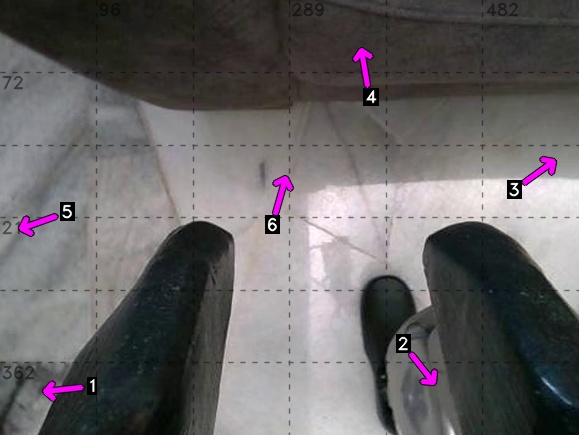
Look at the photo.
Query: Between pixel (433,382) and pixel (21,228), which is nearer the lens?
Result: pixel (433,382)
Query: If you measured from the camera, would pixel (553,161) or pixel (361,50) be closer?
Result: pixel (361,50)
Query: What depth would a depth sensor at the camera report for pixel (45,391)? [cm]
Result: 68.4 cm
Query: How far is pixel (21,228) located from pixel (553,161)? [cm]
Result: 71.6 cm
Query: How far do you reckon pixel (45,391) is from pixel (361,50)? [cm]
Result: 62.2 cm
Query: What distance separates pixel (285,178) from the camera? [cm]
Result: 66.1 cm
